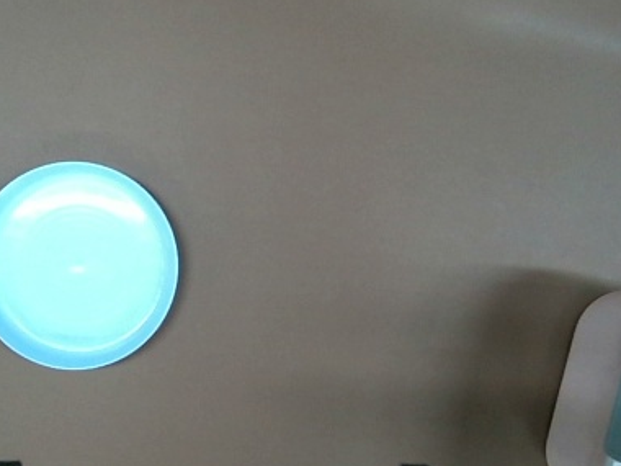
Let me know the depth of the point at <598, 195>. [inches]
24.4 inches

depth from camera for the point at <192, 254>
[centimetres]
57.3 centimetres

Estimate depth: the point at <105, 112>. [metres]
0.566 metres

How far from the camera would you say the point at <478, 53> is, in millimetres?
608 millimetres

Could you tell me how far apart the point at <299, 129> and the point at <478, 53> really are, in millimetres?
180 millimetres

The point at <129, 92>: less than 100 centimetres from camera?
Yes

